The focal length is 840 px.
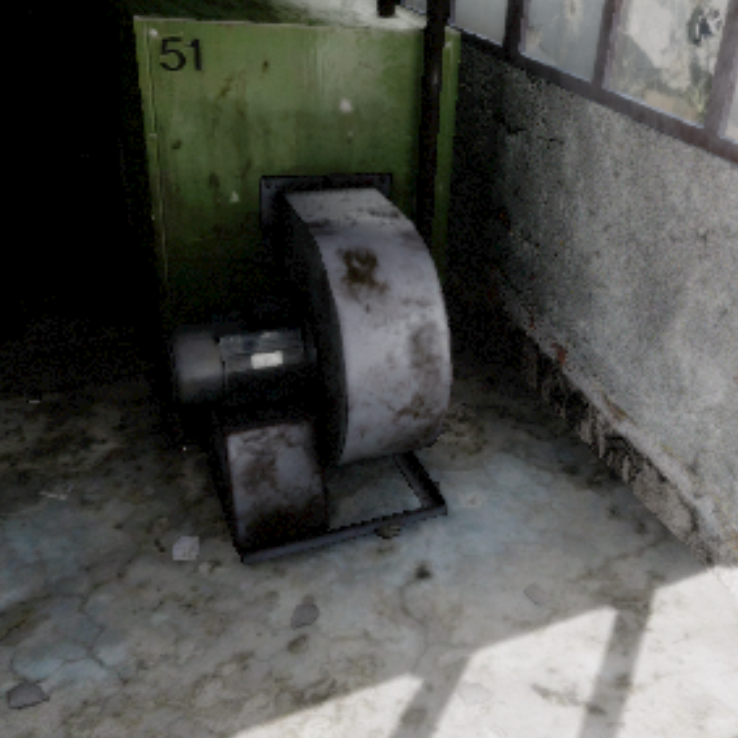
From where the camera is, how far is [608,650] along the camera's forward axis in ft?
15.7

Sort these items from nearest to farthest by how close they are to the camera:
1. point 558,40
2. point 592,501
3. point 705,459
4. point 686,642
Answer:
point 686,642, point 705,459, point 592,501, point 558,40

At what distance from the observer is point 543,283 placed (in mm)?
6895

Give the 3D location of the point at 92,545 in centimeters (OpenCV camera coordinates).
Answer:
(-162, 107, 568)

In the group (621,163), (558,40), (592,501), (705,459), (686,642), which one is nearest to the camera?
(686,642)

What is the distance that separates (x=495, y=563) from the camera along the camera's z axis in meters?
5.44

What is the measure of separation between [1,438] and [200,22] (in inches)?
132

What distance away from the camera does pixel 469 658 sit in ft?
15.7

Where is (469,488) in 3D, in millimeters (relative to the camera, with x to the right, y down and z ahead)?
(772, 862, 6125)

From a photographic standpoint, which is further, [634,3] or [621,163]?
[634,3]

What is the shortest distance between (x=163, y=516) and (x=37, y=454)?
3.93ft

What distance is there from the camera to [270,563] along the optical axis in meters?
5.50

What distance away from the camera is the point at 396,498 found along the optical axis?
6.03m

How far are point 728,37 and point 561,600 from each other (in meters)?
3.54

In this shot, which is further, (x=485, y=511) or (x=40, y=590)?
(x=485, y=511)

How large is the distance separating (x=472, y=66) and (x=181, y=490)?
175 inches

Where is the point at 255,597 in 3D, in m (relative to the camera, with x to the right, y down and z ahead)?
(-0.61, 1.34, 5.25)

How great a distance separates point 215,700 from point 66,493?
6.77ft

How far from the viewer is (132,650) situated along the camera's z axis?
16.3 ft

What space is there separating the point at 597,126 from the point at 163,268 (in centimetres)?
313

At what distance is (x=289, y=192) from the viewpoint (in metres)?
5.74

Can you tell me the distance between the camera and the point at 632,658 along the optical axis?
4.74 m

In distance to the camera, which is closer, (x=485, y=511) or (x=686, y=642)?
(x=686, y=642)
